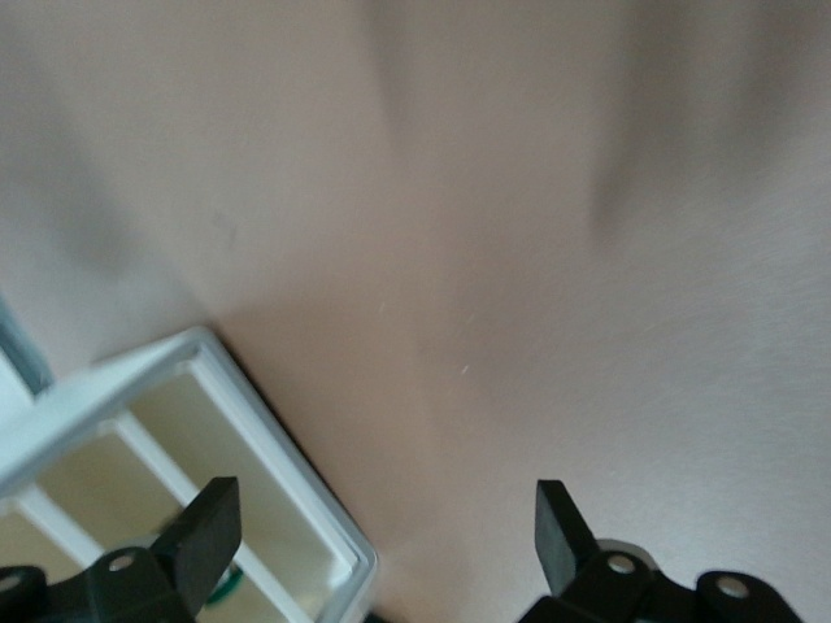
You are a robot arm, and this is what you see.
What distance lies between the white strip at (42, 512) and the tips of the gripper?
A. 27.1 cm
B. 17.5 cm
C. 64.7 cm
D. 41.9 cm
A.
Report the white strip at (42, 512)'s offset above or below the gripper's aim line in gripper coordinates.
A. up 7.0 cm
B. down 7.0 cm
B.
